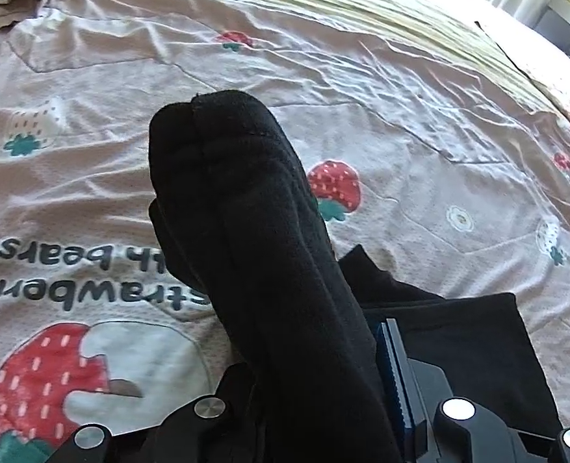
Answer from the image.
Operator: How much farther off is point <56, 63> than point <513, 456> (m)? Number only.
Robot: 0.307
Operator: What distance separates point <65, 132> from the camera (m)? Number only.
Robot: 0.313
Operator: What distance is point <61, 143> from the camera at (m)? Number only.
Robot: 0.305
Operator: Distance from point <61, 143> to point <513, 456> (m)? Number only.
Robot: 0.363
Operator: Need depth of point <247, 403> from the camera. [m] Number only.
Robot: 0.088
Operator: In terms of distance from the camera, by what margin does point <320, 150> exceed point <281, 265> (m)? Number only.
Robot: 0.310
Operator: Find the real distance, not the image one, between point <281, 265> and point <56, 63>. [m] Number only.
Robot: 0.423
